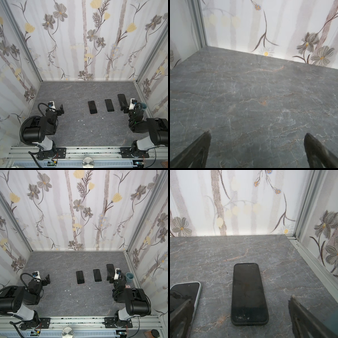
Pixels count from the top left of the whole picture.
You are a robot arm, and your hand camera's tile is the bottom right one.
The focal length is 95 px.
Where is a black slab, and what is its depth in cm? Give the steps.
Location: (249, 295)
Edges: (248, 263), (249, 325)
Span in the image = √((249 - 248)² + (325 - 263)²) = 62 px
Actual span ≈ 14.7 cm
Depth = focal length · actual span / span in the image = 95 · 14.7 / 62 = 22.5 cm
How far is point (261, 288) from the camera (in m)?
0.23
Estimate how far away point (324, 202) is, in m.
0.34
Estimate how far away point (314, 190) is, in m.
0.37
